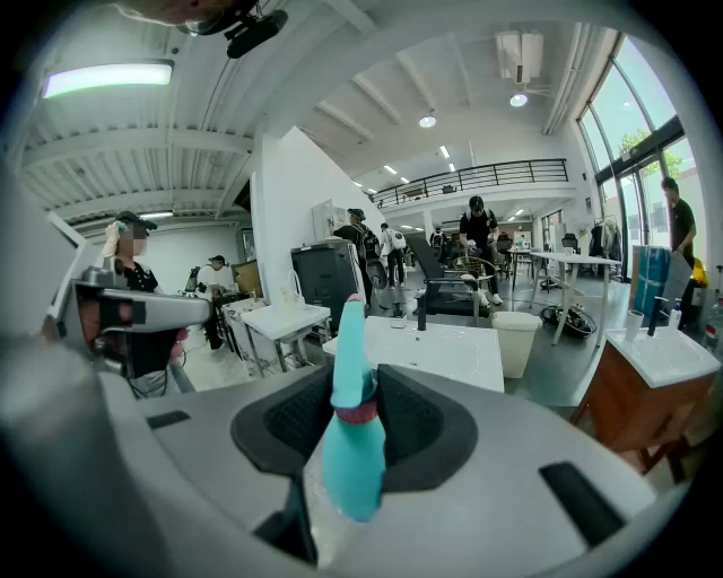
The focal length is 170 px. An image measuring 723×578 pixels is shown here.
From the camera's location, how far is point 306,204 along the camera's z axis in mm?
2785

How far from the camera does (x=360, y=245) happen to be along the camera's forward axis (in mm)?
2511

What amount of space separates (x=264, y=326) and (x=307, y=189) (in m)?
2.701

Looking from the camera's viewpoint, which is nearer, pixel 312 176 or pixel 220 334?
pixel 220 334

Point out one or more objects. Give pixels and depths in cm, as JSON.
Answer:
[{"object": "teal spray bottle", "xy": [351, 439], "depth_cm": 9.4}]

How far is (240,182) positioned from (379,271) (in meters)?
2.800

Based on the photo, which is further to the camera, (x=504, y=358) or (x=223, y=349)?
(x=223, y=349)

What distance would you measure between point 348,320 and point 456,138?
290.32 inches

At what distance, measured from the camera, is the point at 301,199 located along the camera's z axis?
266.4cm

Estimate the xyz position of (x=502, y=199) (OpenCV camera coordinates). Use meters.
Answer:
(4.268, -2.632, 3.980)

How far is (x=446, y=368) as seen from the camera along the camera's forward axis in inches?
21.16

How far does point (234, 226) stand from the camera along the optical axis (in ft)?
12.848

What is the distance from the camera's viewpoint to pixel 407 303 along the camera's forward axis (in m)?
2.789

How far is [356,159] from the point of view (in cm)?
632.8

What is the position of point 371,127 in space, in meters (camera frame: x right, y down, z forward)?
(0.372, -6.103, 5.141)

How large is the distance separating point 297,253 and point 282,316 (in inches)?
32.26

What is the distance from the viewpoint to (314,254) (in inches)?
66.52

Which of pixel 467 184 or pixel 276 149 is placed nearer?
pixel 276 149
